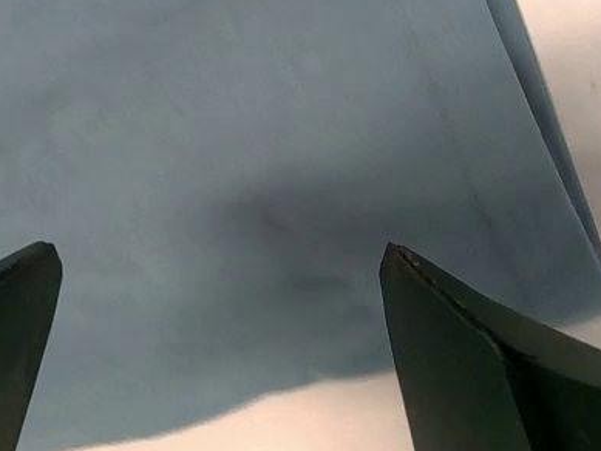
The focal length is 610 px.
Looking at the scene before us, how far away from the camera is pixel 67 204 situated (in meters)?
0.238

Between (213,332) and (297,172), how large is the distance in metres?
0.078

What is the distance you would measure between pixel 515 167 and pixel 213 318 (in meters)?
0.125

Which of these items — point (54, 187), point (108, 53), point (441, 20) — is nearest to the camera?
point (441, 20)

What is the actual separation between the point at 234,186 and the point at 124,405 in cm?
12.0

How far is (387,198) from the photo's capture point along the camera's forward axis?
0.692 feet

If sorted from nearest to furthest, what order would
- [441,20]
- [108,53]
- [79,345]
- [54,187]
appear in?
[441,20] < [108,53] < [54,187] < [79,345]

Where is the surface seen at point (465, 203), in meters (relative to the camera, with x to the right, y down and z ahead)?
(0.054, -0.008, 0.206)

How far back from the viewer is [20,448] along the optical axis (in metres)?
0.292

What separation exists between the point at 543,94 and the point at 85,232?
17.5 cm

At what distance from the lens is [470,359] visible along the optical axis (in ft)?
0.317

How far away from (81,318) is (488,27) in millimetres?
196

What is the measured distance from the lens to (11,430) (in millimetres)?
118

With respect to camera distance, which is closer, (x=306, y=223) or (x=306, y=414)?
(x=306, y=223)

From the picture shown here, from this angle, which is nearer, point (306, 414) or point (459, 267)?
point (459, 267)

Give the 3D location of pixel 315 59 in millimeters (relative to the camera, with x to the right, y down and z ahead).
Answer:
(5, -55, 199)

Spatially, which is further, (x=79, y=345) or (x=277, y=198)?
(x=79, y=345)

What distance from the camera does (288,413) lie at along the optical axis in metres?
0.253

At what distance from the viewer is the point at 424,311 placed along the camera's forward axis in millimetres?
120

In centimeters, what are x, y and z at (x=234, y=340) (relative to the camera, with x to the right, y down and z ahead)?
(-2.7, 4.6, 24.5)

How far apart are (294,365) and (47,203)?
0.393 feet

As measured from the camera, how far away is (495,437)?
89 millimetres

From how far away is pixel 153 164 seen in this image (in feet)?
0.735
